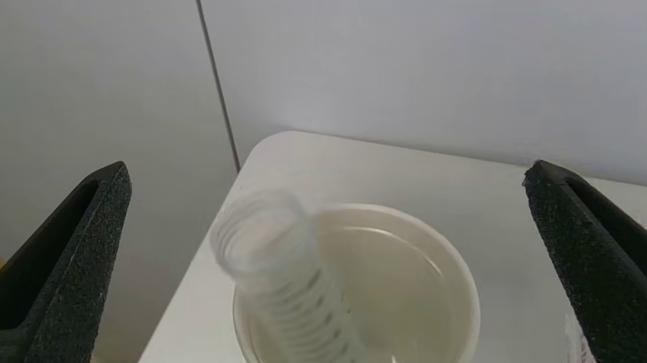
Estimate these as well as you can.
The surface at (645, 131) is at a depth of 30.1 centimeters.
The camera sees the surface at (596, 73) at a depth of 28.2 centimeters.
The camera sees the surface at (547, 258) at a depth of 30.2 centimeters.
The surface at (446, 207) sits 32.9 centimeters from the camera.
